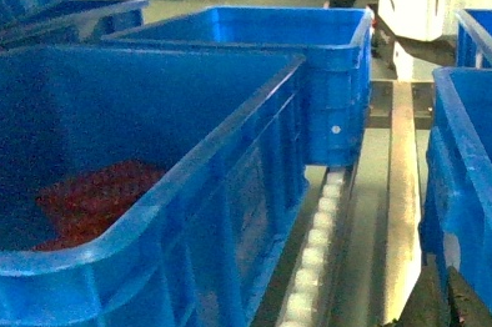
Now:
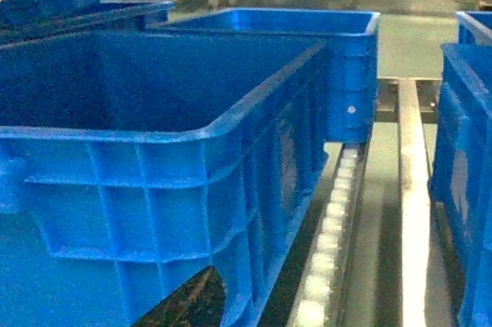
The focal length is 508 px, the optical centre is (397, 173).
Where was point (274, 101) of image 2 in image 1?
[222, 159]
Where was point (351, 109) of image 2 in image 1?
[335, 128]
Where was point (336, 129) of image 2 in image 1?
[319, 151]
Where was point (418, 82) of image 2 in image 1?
[414, 86]
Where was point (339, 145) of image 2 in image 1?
[322, 169]
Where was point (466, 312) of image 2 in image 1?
out of view
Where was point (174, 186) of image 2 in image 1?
[53, 325]
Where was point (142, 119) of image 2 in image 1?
[102, 141]
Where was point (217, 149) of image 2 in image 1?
[119, 265]
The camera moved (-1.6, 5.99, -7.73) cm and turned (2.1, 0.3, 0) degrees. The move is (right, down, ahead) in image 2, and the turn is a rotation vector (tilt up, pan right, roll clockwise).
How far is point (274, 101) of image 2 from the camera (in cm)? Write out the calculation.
Match in image 1: (222, 159)
Lens distortion: small
Without the rotation = (222, 159) rotated by (-2.1, -0.3, 0) degrees = (219, 178)
Shift in y = 178 - 101 = 77 px
Pixels from centre = 178 - 173 = 5 px
Depth = (focal length * move down - pixels from centre * move ahead) / shift = (508 * 5.99 - 5 * (-7.73)) / 77 = (3042.92 - (-38.65)) / 77 = 3081.57 / 77 = 40.0 cm
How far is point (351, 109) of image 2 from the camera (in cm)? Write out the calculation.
Match in image 1: (335, 128)
Lens distortion: small
Without the rotation = (335, 128) rotated by (-2.1, -0.3, 0) degrees = (332, 147)
Shift in y = 147 - 109 = 38 px
Pixels from centre = 147 - 173 = -26 px
Depth = (focal length * move down - pixels from centre * move ahead) / shift = (508 * 5.99 - (-26) * (-7.73)) / 38 = (3042.92 - 200.98) / 38 = 2841.94 / 38 = 74.8 cm
